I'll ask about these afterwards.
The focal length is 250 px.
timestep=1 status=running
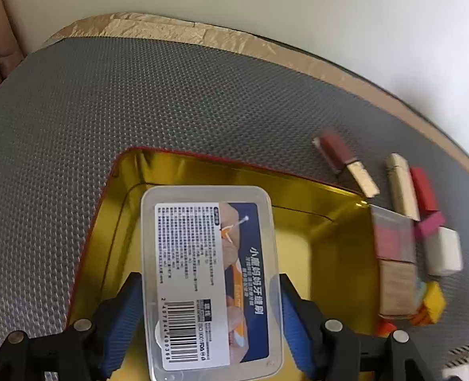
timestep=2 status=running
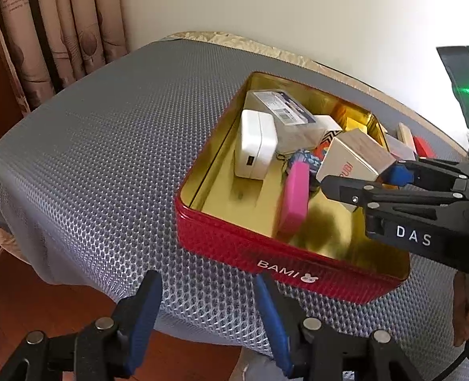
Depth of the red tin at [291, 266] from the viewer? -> About 15.8 cm
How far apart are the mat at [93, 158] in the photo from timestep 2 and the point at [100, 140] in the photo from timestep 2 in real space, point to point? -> About 3.6 cm
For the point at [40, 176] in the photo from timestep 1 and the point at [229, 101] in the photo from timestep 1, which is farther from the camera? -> The point at [229, 101] in the photo from timestep 1
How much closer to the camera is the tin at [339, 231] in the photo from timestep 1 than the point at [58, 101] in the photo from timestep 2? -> 13.5 cm
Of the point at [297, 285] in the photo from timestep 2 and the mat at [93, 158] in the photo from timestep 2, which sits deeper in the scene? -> The mat at [93, 158] in the photo from timestep 2
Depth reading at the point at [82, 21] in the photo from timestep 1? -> About 33.1 cm
